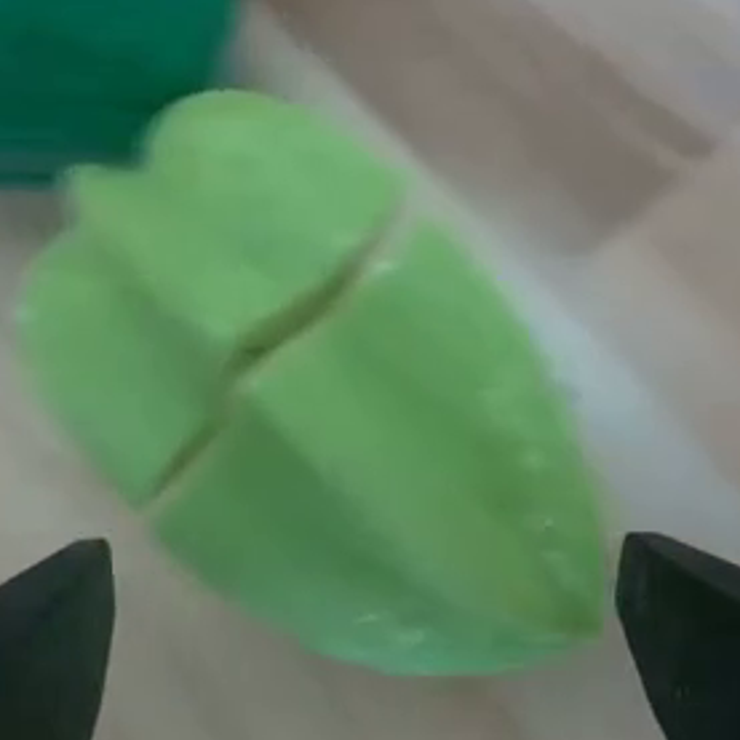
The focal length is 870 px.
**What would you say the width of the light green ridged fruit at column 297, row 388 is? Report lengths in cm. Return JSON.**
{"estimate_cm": 4.6}

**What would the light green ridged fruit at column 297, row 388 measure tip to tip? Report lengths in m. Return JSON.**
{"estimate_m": 0.073}

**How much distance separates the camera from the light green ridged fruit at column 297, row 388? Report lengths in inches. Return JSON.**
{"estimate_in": 3.5}

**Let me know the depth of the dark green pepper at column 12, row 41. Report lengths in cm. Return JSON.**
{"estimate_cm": 11.2}

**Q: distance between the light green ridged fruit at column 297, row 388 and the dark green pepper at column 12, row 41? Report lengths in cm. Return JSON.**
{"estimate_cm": 6.3}

